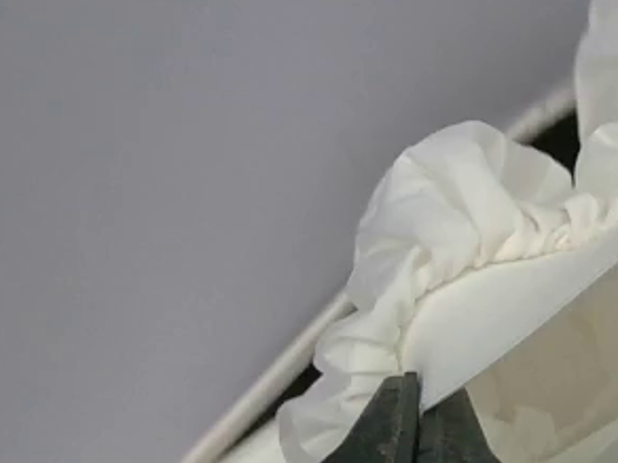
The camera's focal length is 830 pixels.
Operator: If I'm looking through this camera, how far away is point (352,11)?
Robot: 0.380 m
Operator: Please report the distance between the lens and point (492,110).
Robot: 0.468 m
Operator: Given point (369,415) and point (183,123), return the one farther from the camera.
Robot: point (183,123)
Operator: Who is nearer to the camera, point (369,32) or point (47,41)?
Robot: point (47,41)
